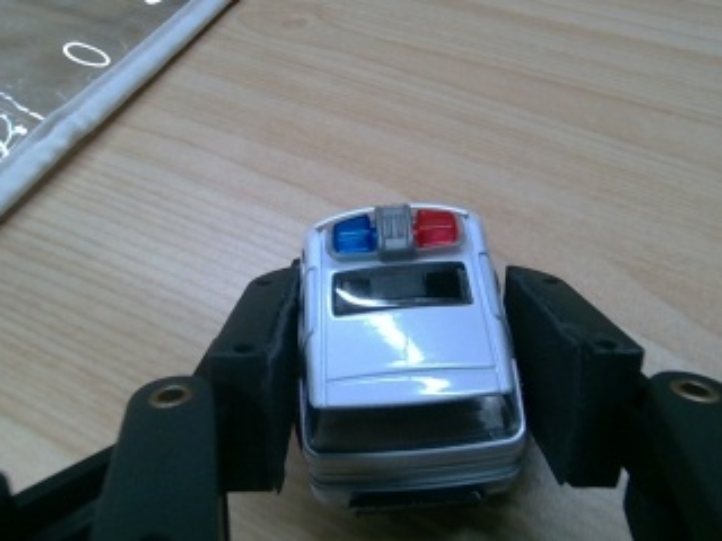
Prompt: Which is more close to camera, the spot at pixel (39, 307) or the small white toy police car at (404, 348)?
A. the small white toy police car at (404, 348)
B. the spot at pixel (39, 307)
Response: A

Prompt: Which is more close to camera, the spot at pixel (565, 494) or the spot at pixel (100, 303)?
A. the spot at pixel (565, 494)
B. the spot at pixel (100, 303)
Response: A

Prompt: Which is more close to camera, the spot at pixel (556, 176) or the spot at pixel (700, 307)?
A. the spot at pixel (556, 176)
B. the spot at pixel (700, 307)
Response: B

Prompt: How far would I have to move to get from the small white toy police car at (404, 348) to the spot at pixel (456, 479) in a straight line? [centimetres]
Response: 2.2 centimetres.

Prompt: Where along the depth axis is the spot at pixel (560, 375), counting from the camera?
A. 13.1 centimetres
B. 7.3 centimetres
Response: B

